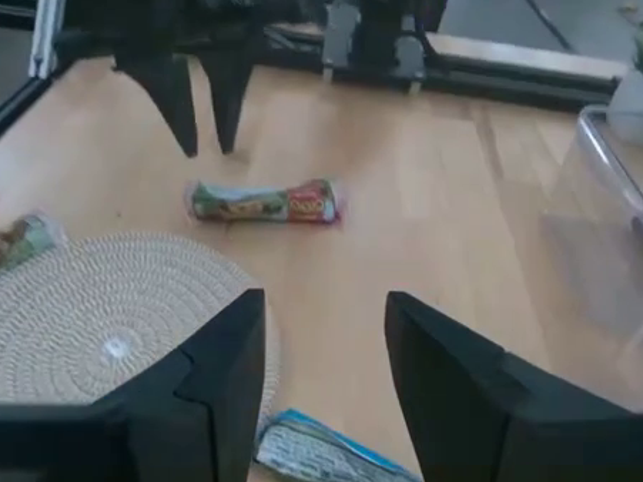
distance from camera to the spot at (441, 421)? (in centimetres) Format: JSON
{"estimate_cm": 8.0}
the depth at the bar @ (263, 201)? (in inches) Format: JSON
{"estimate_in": 14.4}
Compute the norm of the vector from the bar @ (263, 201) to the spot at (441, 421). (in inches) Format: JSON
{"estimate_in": 11.8}
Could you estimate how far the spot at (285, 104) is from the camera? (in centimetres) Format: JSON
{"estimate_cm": 51.7}
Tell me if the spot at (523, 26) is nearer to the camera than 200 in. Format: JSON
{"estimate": true}
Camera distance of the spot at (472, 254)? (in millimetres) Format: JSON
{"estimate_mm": 389}
